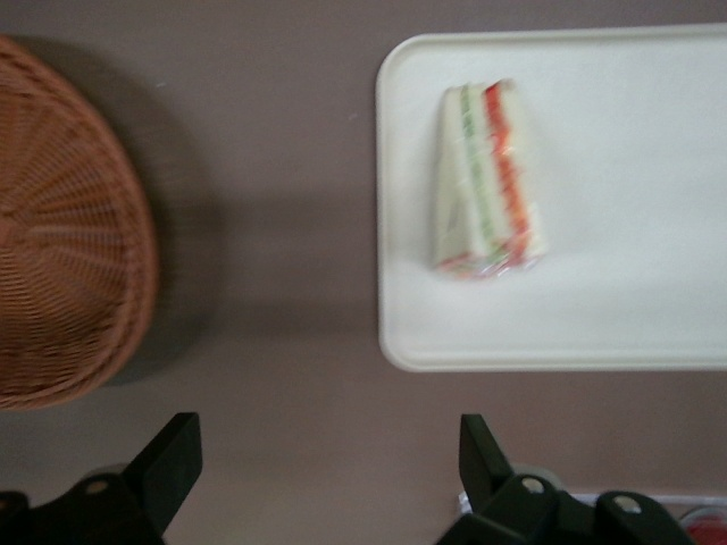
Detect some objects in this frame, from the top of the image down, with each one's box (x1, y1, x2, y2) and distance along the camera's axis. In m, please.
1. white tray: [377, 25, 727, 371]; 0.327 m
2. brown wicker basket: [0, 36, 159, 409]; 0.365 m
3. wrapped sandwich: [434, 81, 546, 278]; 0.299 m

